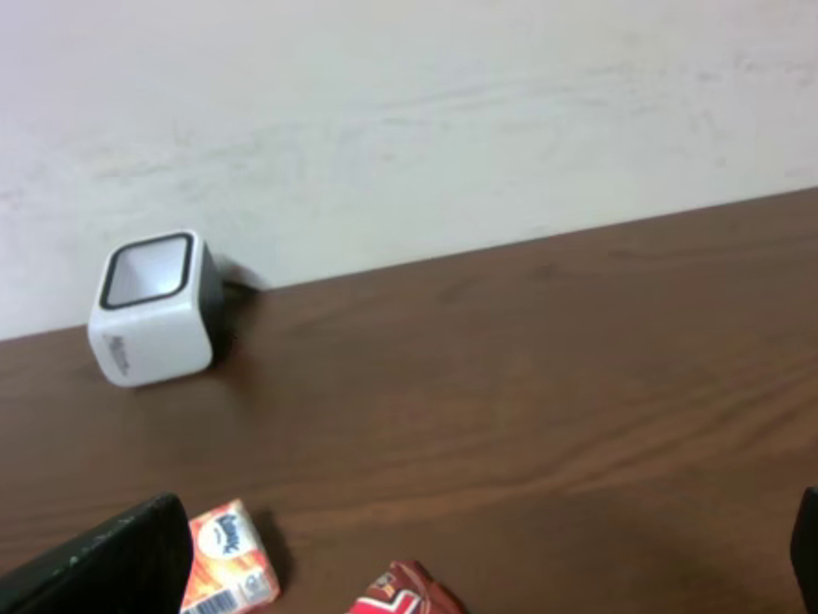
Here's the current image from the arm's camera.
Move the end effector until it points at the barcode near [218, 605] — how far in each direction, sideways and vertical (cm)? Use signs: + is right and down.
[-12.1, 15.4]

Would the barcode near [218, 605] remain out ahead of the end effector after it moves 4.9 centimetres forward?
Yes

